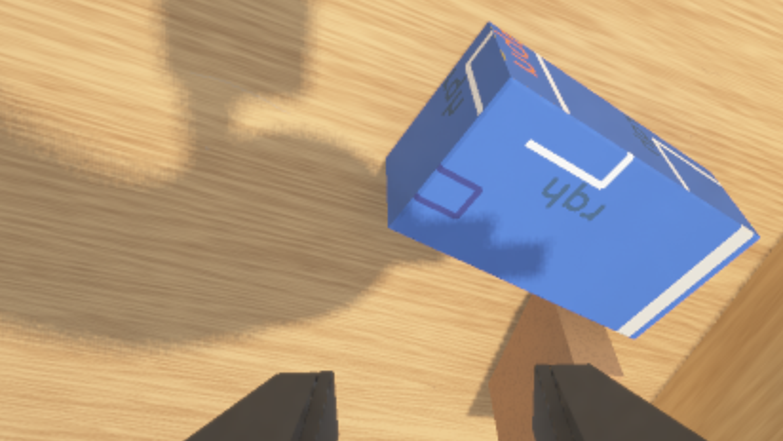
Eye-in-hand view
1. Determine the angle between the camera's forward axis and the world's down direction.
40 deg.
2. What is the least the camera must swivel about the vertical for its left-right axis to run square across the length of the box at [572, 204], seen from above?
56 deg.
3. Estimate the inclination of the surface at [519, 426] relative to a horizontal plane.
90 deg.
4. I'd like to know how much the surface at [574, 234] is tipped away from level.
0 deg.
